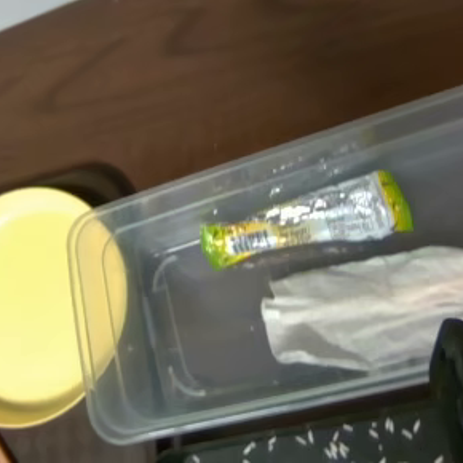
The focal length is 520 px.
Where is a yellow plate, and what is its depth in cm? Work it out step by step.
Pixel: (5, 361)
Edges: (2, 425), (8, 192)
Span in pixels = sqrt((8 - 2)^2 + (425 - 192)^2) = 233 px
True span ≈ 18.4 cm
Depth = focal length * true span / span in pixels = 520 * 18.4 / 233 = 41.1 cm
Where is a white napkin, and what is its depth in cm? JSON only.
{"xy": [353, 313], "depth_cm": 32.0}
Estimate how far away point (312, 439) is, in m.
0.329
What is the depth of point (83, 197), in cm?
44.0
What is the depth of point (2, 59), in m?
0.528
